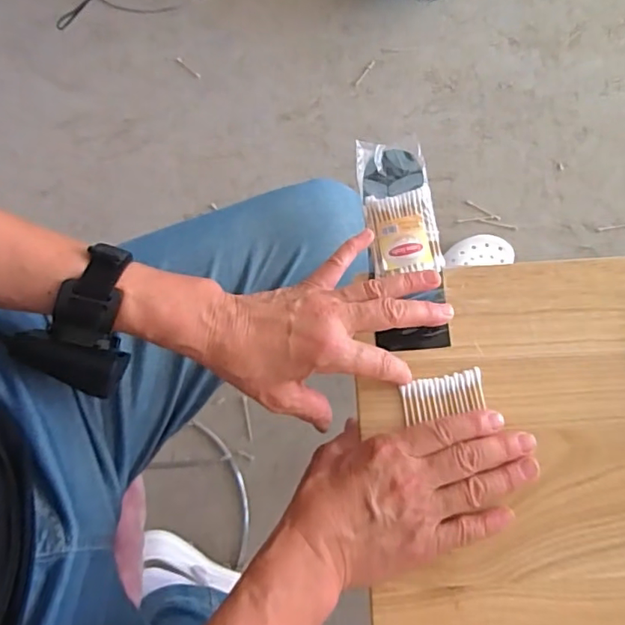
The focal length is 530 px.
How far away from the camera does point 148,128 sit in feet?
3.509

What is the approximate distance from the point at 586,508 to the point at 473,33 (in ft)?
3.451

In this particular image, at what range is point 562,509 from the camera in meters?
0.399

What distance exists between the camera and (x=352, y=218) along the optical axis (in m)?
0.498

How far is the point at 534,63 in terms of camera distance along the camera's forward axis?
1.064 m

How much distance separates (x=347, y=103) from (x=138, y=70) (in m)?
0.470

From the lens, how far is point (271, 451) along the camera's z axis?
914mm

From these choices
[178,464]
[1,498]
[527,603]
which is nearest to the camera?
[1,498]

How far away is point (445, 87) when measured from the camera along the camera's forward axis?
3.467 ft

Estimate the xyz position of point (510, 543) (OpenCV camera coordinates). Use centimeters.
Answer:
(14.0, 15.5, 39.6)

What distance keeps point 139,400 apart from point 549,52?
3.696 ft

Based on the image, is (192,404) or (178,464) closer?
(192,404)

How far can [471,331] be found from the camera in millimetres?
431

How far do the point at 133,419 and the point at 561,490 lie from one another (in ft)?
1.064

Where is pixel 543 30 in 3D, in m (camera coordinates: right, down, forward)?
(0.537, -0.655, 1.086)

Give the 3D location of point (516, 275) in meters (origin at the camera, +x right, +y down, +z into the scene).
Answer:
(0.175, -0.035, 0.440)

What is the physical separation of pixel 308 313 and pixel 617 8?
1.249 m

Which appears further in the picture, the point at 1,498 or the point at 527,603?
the point at 527,603

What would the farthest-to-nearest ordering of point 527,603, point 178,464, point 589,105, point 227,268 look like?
point 589,105 → point 178,464 → point 227,268 → point 527,603

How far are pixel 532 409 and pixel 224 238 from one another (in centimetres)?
29.1

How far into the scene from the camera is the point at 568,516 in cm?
39.8

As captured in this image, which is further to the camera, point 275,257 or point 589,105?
point 589,105

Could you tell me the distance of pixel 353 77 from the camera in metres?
1.068
